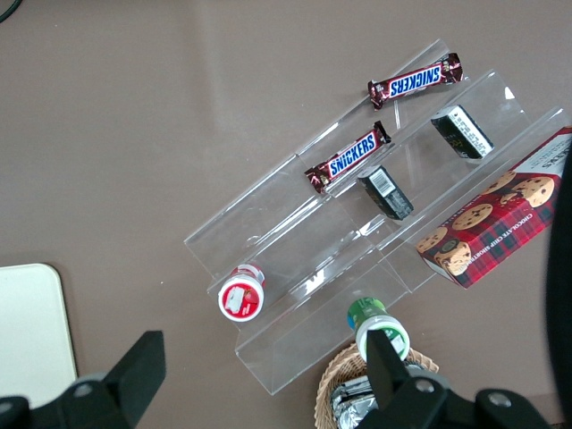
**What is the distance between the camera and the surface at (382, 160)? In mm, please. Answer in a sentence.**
The camera is separated from the surface at (382, 160) by 519 millimetres.

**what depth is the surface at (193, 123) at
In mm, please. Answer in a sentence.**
The depth at the surface at (193, 123) is 568 millimetres.

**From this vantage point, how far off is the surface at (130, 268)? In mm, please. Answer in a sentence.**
Along the camera's viewing axis, the surface at (130, 268) is 588 millimetres out.

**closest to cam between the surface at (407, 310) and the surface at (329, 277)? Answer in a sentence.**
Out of the surface at (407, 310) and the surface at (329, 277), closest to the camera is the surface at (329, 277).

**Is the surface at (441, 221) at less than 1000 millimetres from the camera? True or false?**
true

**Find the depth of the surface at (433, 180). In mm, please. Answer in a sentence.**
The surface at (433, 180) has a depth from the camera of 579 millimetres.

